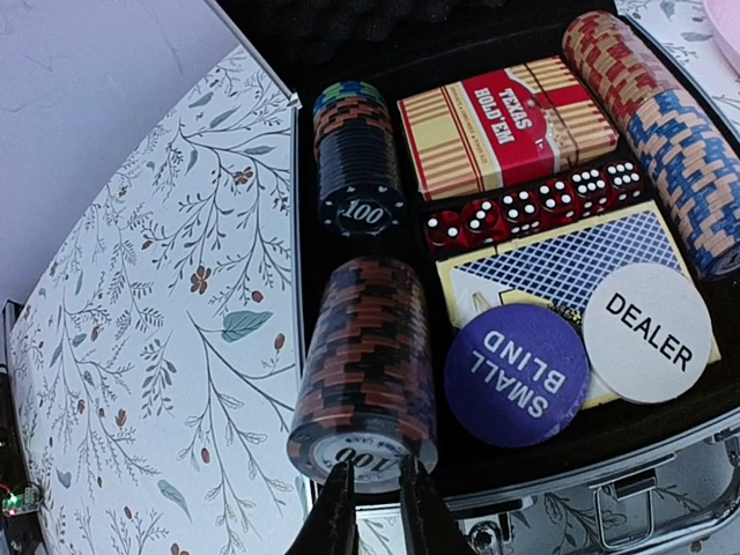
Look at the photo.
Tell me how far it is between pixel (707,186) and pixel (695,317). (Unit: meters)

0.046 m

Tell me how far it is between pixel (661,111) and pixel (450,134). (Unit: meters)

0.094 m

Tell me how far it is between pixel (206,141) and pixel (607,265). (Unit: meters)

0.295 m

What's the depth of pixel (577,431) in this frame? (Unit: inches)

4.0 in

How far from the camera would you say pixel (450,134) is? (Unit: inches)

6.6 in

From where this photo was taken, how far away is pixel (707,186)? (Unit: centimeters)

10.1 cm

